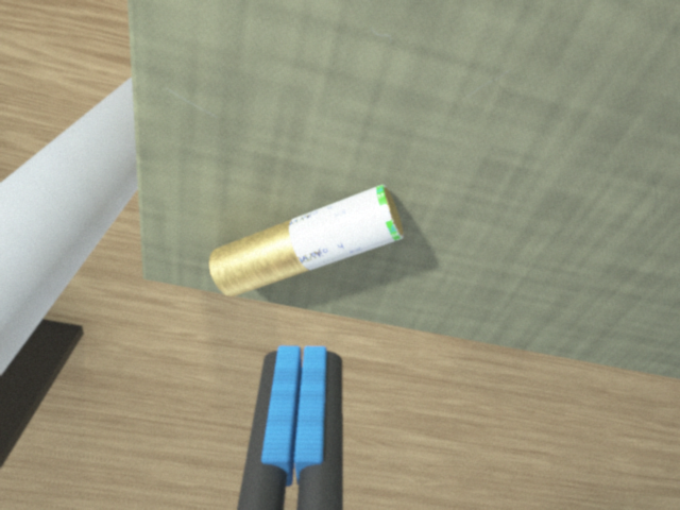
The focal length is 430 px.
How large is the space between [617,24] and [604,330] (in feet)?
0.413

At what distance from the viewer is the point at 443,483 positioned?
1.802 metres

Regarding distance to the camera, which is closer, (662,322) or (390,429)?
(662,322)

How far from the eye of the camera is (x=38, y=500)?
2.004 meters

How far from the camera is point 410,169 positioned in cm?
13.9

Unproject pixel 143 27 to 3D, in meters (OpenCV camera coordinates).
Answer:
(-0.052, -0.060, 0.114)

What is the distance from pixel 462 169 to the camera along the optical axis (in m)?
0.138

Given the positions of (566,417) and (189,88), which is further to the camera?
(566,417)

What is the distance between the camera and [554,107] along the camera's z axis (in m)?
0.125

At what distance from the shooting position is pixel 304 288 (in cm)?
17.3

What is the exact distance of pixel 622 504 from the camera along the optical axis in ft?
6.212

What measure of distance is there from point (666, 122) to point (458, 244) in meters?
0.071

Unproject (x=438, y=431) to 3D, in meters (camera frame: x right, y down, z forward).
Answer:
(0.349, 0.628, 1.534)

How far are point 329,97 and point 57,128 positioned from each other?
3.011 feet

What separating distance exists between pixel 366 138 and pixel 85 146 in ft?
1.277

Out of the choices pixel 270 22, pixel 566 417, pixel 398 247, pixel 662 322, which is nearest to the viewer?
pixel 270 22

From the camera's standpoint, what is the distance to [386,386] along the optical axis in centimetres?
136.3

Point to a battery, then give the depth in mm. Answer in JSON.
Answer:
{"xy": [307, 242], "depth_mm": 137}
